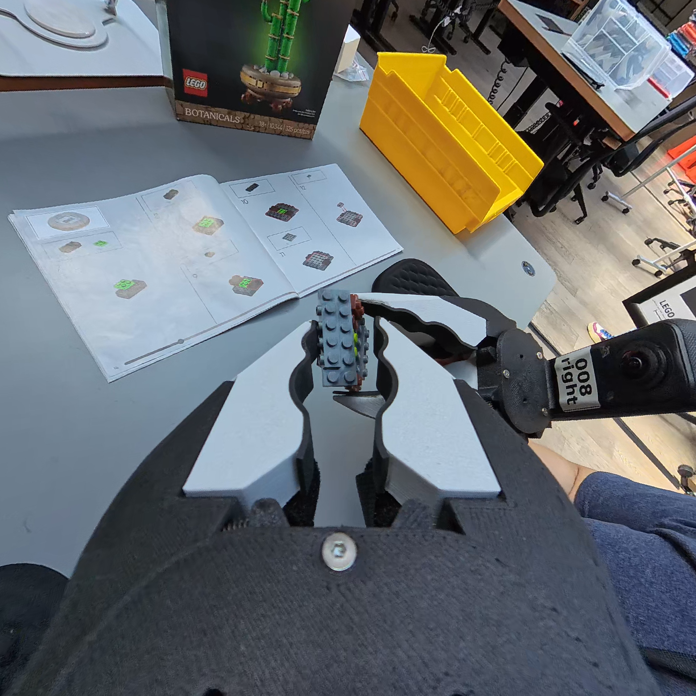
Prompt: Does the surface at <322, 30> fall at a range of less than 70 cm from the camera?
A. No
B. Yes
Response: B

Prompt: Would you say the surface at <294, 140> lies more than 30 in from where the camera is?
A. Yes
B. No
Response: B

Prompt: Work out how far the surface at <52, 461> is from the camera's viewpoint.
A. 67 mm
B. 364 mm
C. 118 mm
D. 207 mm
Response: D

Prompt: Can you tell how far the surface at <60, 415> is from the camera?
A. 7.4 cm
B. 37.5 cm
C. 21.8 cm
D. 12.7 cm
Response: C

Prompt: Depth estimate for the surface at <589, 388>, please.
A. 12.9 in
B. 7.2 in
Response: B

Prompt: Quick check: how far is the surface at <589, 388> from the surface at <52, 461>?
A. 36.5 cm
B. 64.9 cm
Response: A

